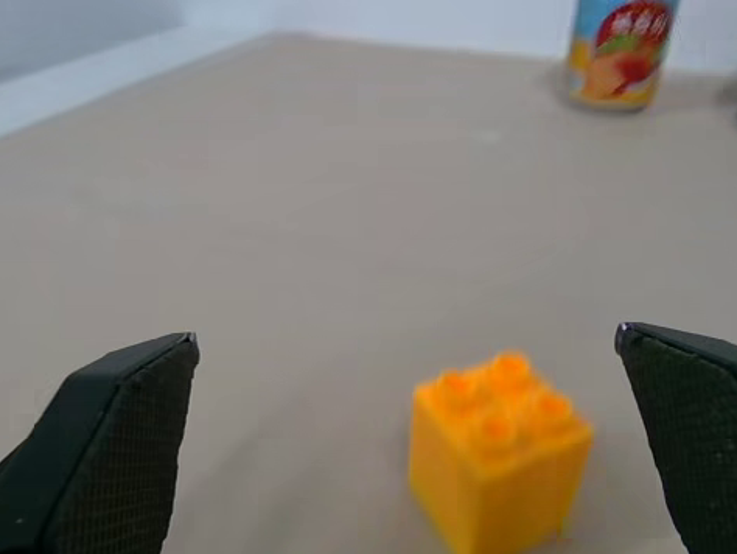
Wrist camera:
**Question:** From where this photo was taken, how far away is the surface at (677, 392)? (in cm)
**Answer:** Roughly 8.5 cm

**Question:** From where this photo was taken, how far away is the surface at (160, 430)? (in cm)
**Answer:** Roughly 8.2 cm

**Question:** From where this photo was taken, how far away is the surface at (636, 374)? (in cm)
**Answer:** Roughly 9.8 cm

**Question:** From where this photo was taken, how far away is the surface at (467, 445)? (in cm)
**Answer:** Roughly 13.7 cm

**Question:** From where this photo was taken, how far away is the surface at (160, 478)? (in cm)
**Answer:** Roughly 8.1 cm

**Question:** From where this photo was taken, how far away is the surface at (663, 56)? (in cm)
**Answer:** Roughly 41.7 cm

